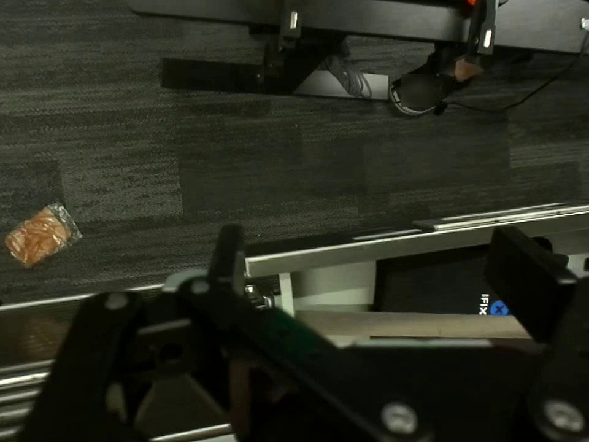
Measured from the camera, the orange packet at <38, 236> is 125.1 centimeters away.
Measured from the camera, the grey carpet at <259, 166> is 136.6 centimeters away.
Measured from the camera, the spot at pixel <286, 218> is 138.5 centimeters away.
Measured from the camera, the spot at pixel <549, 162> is 154.8 centimeters away.
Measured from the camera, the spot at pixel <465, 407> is 8.0 centimeters away.
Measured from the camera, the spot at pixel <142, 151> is 130.0 centimeters away.
